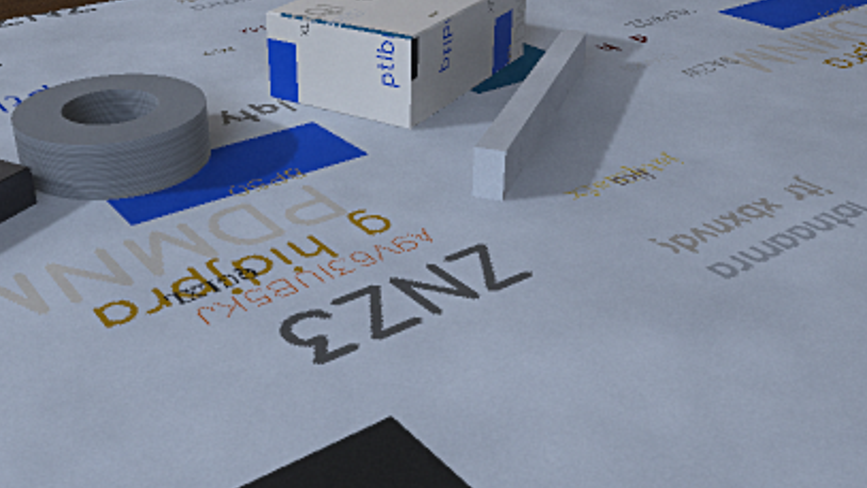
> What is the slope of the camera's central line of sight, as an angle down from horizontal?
About 30 degrees.
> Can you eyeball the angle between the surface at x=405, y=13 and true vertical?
About 90 degrees.
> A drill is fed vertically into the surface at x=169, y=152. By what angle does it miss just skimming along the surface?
About 0 degrees.
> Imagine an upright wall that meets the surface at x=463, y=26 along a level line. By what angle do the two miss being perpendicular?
About 89 degrees.
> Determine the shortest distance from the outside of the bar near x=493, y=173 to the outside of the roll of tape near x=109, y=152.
About 9.1 centimetres.
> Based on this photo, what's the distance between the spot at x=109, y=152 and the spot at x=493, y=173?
About 11.8 centimetres.
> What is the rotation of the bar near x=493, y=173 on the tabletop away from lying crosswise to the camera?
About 71 degrees.
